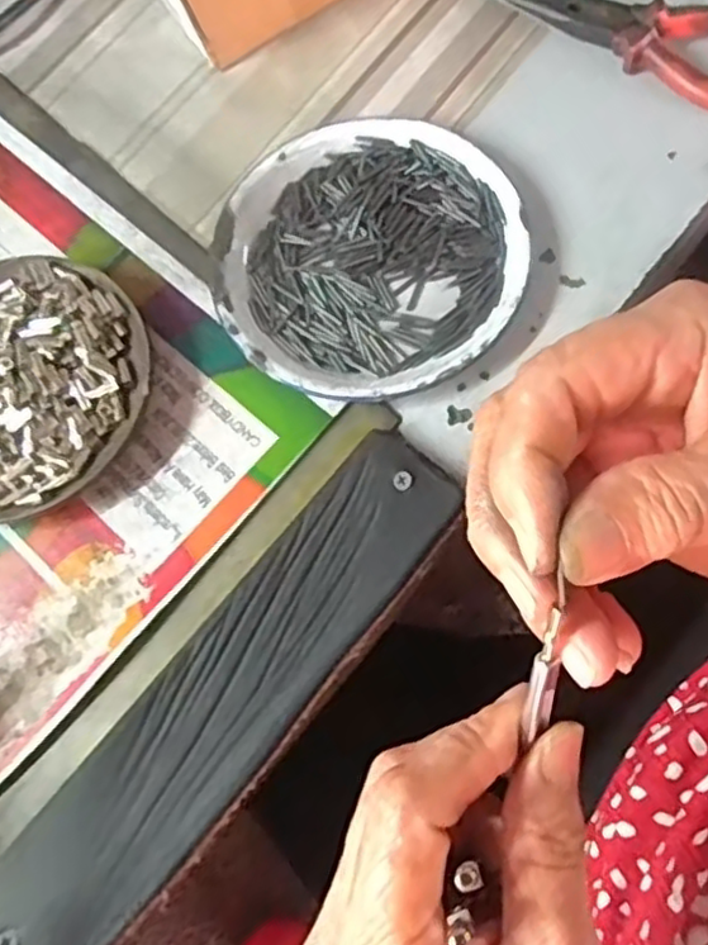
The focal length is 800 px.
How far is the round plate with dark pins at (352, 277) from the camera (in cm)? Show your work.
Edges: (213, 251), (532, 251)
Physical size ≈ 14.0 cm
Apparent size = 532 - 213 = 319 px
Distance from the camera = focal length · physical size / apparent size = 800 · 14.0 / 319 = 35.1 cm
